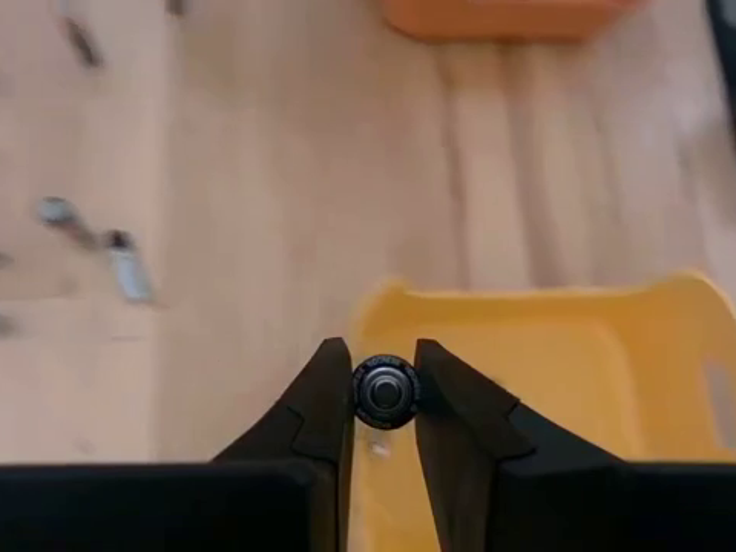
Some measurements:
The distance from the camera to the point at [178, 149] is 30.8 cm.
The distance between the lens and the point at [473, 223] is 33.8 cm.
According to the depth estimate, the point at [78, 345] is 26.8 cm from the camera.
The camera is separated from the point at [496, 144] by 35.6 cm.
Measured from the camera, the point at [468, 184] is 34.4 cm away.
